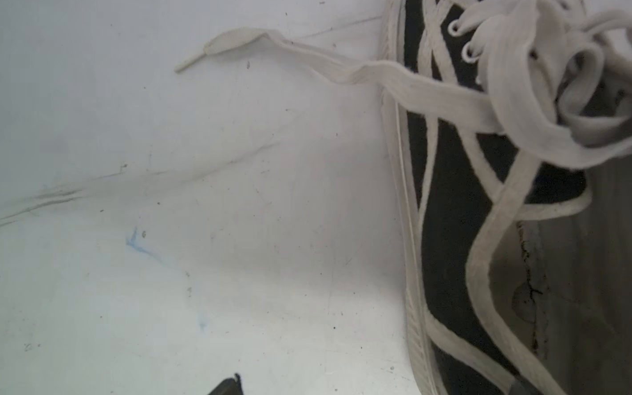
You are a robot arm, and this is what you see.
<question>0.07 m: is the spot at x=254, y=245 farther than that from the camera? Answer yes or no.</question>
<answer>Yes</answer>
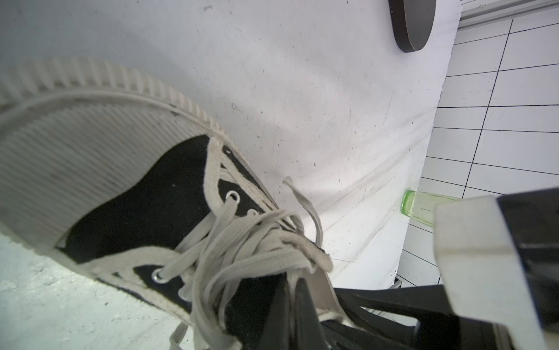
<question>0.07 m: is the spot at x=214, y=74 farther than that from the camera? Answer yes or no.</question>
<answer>Yes</answer>
